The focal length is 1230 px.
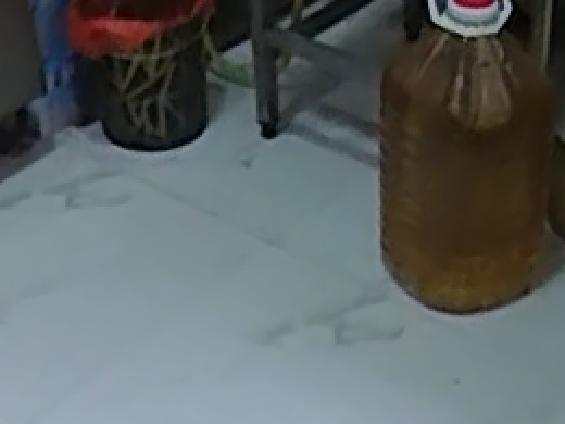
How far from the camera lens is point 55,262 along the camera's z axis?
6.153 ft

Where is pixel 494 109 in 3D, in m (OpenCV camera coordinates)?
(0.282, -0.136, 1.624)

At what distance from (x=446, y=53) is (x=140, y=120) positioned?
1.914ft

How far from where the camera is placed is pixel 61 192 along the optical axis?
6.374ft

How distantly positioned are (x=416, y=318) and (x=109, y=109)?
0.649m

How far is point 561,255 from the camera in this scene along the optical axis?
5.820 ft

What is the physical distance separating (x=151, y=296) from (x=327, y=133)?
409mm

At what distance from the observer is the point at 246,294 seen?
1802 millimetres

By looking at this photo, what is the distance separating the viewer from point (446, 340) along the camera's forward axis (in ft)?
5.406

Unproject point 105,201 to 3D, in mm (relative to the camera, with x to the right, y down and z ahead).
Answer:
(-271, -15, 1942)

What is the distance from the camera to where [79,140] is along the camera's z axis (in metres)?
2.045

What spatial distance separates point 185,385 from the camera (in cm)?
166.2

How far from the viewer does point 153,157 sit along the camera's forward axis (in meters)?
2.013

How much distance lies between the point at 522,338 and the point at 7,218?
2.612 ft

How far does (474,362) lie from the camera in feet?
5.303

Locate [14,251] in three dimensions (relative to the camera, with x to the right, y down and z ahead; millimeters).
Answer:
(-395, 60, 1874)

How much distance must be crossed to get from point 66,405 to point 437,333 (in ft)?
1.653
